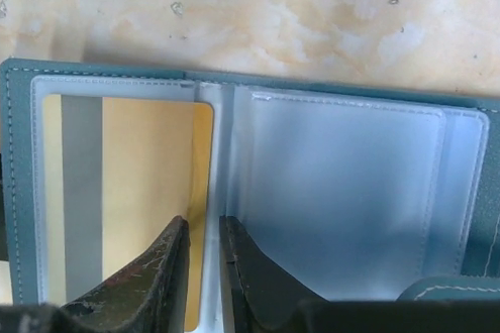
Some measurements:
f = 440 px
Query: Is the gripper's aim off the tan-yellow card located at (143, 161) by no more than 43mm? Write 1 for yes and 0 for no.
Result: 1
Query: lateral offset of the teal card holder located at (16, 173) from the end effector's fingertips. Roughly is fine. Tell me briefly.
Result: 64mm left.
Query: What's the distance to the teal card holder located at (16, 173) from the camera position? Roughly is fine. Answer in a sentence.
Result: The teal card holder located at (16, 173) sits about 148mm away.
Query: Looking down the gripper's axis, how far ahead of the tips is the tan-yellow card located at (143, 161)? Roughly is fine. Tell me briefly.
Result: Still 14mm.
